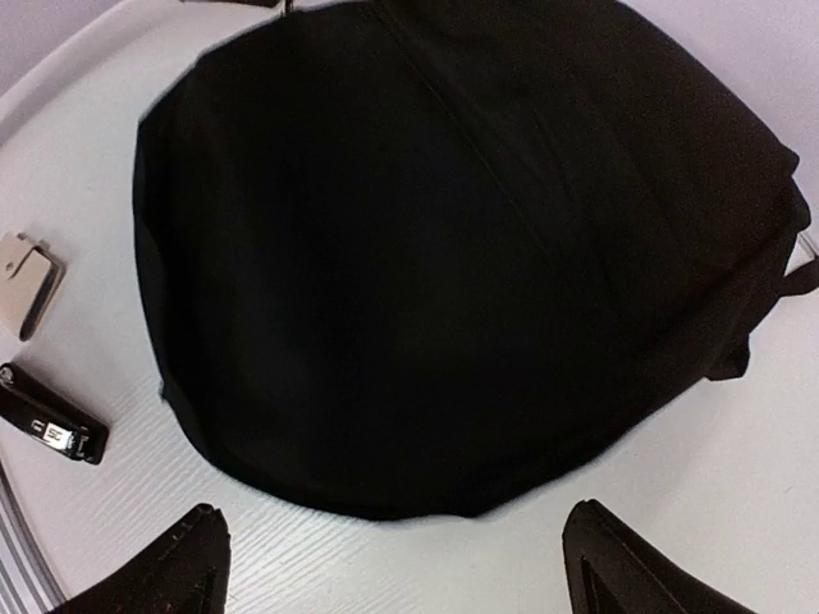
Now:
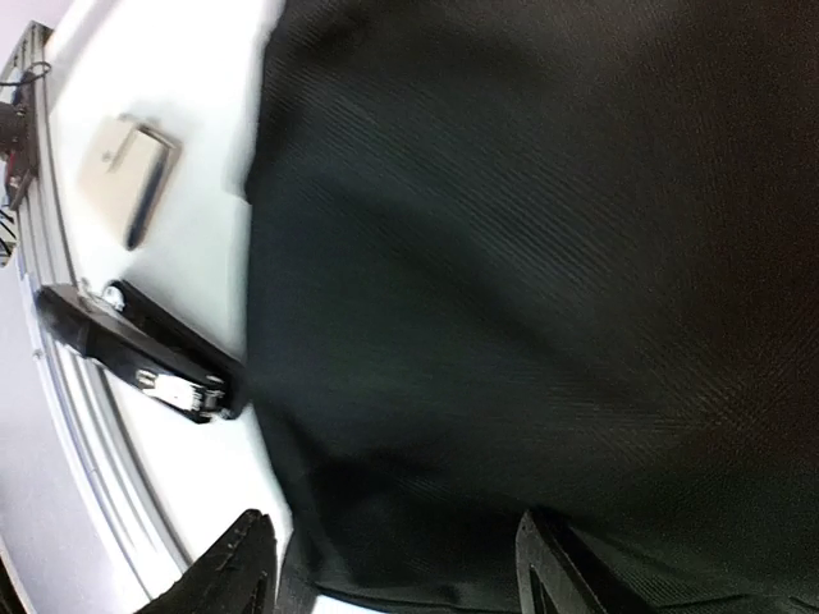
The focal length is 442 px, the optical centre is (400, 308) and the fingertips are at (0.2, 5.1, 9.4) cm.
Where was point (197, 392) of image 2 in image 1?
[73, 436]
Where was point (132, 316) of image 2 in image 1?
[21, 390]
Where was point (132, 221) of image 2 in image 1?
[25, 318]
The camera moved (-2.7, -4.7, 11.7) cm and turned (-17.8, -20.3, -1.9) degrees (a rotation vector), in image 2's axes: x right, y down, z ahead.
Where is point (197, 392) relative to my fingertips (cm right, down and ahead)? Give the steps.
Same point in image 1: (73, 436)
Lens distortion: too large to triangulate
Estimated depth ~ 20.2 cm
Right of the camera ~ -10.1 cm
Down from the camera ~ 4.2 cm
From the fingertips = (right, down, depth) - fingertips = (-10.1, 4.2, 20.2) - (0.2, 5.1, 9.4) = (-10.3, -0.9, 10.8) cm
Is that point where the fingertips would close? no
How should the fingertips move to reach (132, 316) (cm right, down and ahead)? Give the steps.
Same point in image 1: (21, 390)
Lens distortion: too large to triangulate
Estimated depth ~ 25.7 cm
Right of the camera ~ -17.8 cm
Down from the camera ~ 0.6 cm
From the fingertips = (right, down, depth) - fingertips = (-17.8, 0.6, 25.7) - (0.2, 5.1, 9.4) = (-18.0, -4.5, 16.3) cm
Is that point where the fingertips would close? no
